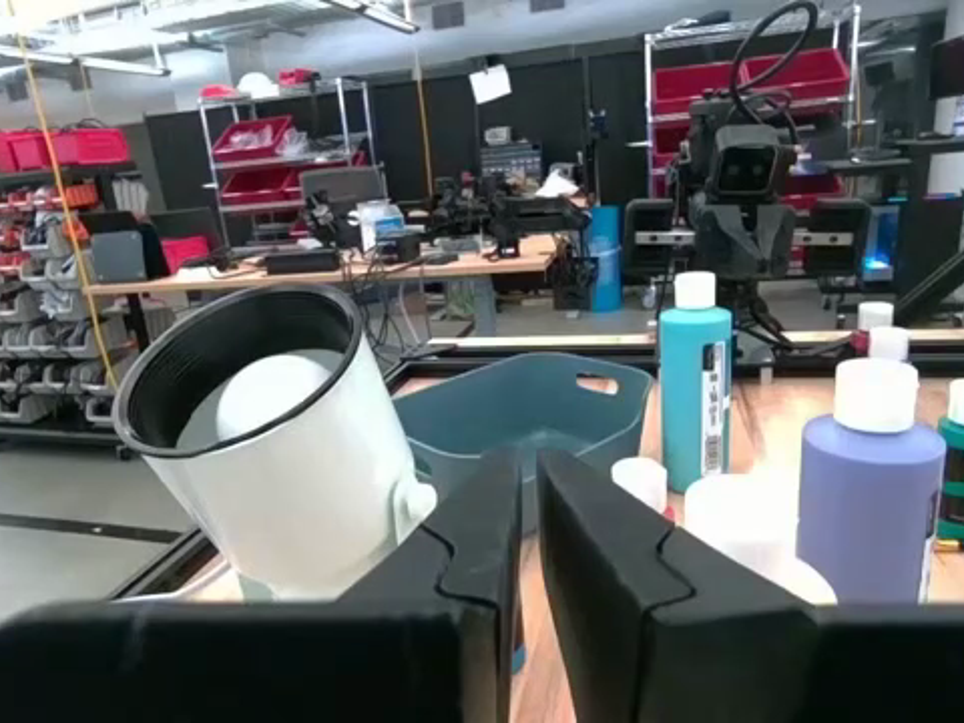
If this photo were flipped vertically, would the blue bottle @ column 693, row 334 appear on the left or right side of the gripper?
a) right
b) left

a

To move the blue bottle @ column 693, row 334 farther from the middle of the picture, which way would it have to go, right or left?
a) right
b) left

a

